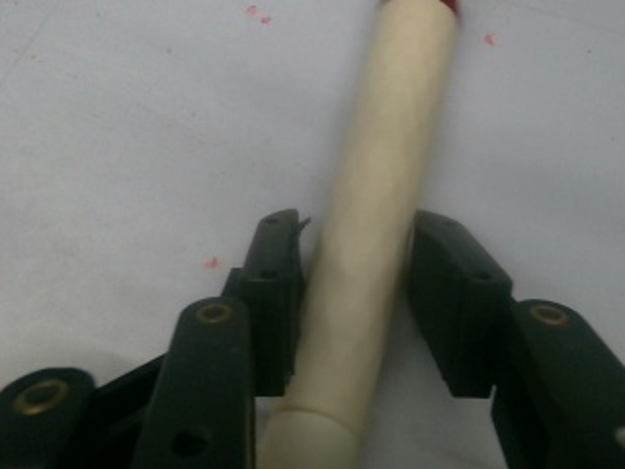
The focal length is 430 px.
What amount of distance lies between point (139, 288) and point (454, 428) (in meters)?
0.087

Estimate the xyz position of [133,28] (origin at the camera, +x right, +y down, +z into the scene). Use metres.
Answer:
(-0.057, -0.066, 0.137)

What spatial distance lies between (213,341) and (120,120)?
0.294 ft

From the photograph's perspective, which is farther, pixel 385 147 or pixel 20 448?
pixel 385 147

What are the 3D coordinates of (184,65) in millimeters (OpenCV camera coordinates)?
(-40, -53, 132)

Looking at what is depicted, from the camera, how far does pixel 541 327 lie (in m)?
0.067

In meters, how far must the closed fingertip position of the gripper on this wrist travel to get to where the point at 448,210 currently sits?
0.031

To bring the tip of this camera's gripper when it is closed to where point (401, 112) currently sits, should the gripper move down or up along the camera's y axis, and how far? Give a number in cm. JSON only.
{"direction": "up", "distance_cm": 4.2}

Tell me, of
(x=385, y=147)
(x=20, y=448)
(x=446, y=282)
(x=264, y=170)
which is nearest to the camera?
(x=20, y=448)

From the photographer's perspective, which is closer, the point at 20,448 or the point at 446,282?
the point at 20,448

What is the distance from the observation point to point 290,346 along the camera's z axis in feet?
0.252

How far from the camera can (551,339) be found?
0.212 feet

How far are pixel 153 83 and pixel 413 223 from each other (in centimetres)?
9.1

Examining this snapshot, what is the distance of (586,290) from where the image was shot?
11.1 cm

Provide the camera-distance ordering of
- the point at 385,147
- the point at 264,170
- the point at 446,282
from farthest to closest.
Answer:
the point at 264,170 > the point at 385,147 > the point at 446,282

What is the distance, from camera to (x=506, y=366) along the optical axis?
7.0 centimetres

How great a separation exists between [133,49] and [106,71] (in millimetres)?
11

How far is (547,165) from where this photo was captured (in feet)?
0.398

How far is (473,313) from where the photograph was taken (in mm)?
73

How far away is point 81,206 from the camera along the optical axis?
0.390ft

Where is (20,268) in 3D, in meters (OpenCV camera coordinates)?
(-0.078, 0.009, 0.114)

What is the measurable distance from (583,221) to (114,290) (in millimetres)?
129

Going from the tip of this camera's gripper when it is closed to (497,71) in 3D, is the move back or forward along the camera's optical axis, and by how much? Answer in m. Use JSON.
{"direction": "forward", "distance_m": 0.018}

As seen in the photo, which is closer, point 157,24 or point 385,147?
point 385,147

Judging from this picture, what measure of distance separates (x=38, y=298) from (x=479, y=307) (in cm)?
10.8

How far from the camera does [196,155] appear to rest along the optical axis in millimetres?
123

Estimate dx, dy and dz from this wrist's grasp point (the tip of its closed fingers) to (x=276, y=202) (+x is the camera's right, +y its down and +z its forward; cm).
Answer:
(-2.1, -1.8, 0.7)
